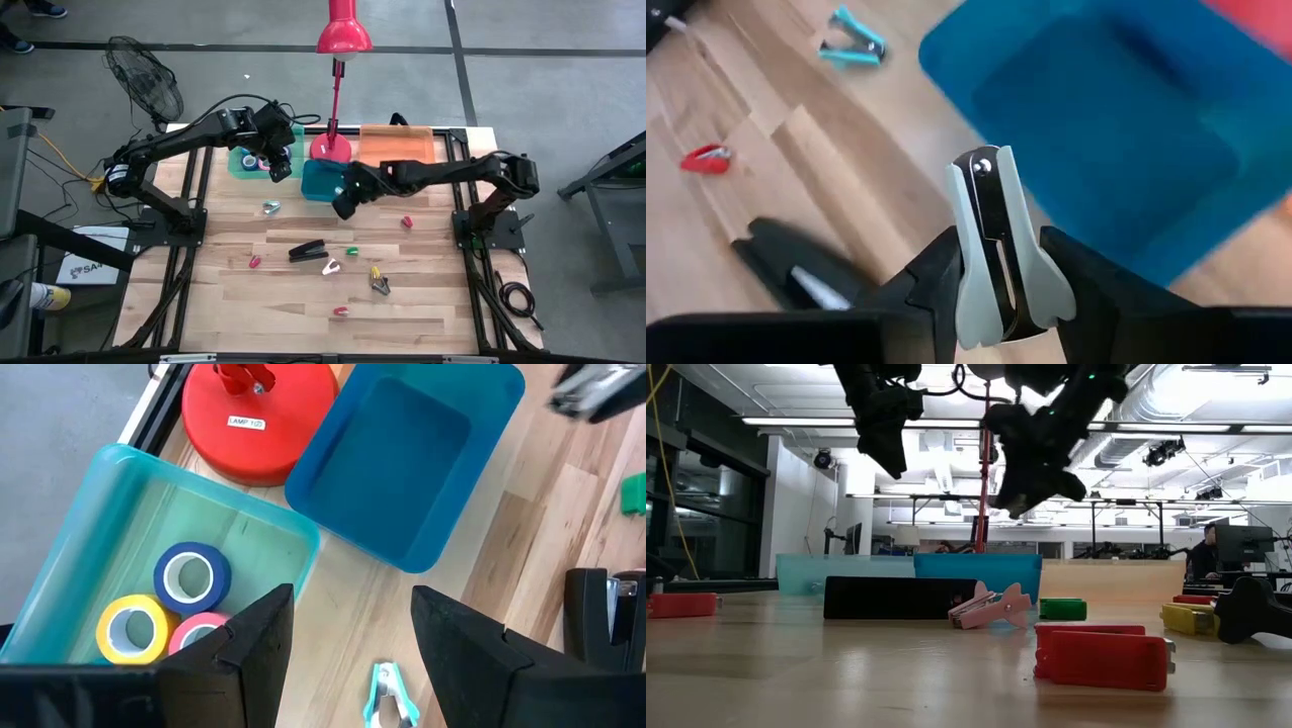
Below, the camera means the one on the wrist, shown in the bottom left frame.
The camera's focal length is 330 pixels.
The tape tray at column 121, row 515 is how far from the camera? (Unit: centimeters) 29.8 centimetres.
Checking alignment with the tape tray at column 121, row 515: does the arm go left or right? Left.
